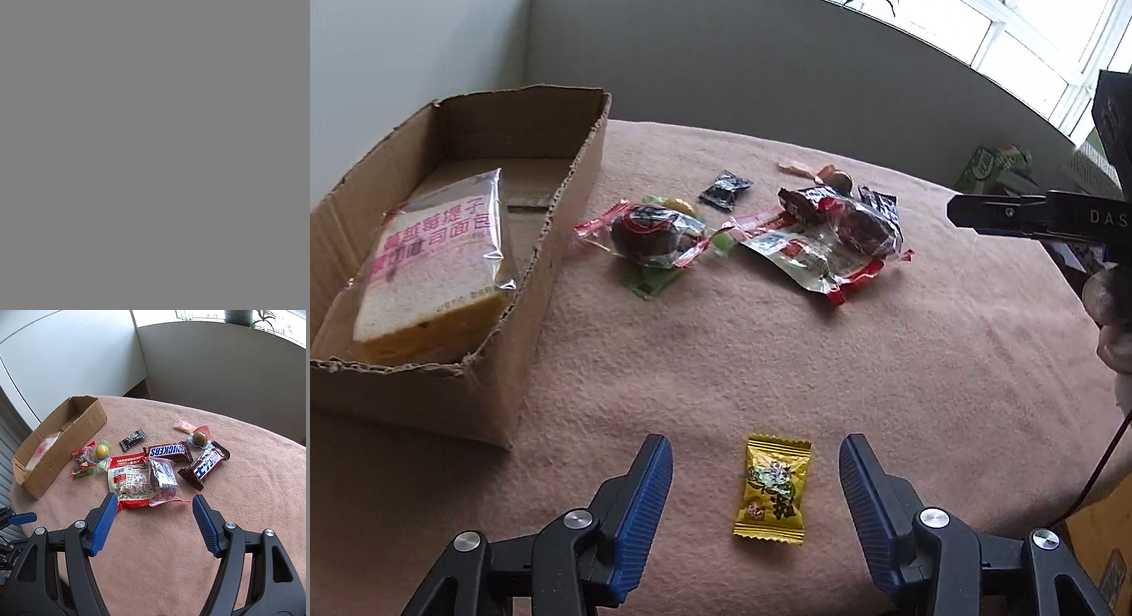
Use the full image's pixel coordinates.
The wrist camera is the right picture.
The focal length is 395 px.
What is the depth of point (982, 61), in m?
1.250
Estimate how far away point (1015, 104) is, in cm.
73.7
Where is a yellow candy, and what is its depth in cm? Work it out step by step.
Location: (773, 488)
Endpoints: (743, 485), (803, 494)
Size in pixels = √((803 − 743)² + (494 − 485)²) = 61 px
Actual size ≈ 2.5 cm
Distance from the camera = focal length × actual size ÷ size in pixels = 395 × 2.5 ÷ 61 = 16.2 cm
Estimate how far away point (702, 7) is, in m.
0.533
